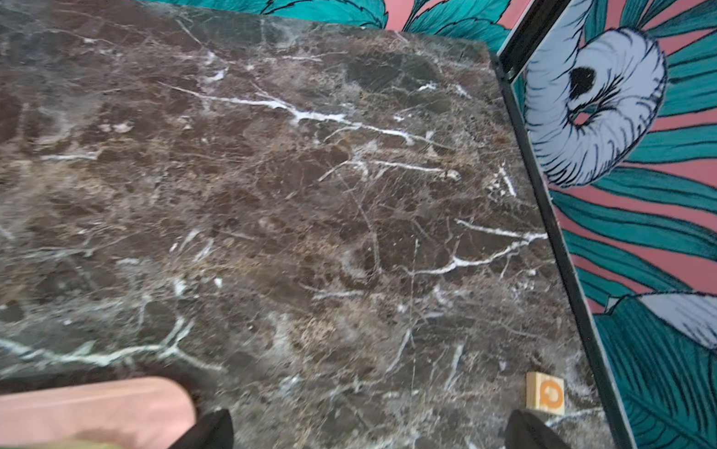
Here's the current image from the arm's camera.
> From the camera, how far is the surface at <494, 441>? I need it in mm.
258 millimeters
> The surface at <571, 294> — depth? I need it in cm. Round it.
35 centimeters
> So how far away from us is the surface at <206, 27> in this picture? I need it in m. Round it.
0.39 meters
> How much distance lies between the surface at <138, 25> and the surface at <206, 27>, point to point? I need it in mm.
69 millimeters
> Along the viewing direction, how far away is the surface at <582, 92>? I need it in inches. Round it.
16 inches
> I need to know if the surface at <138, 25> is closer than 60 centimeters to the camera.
yes
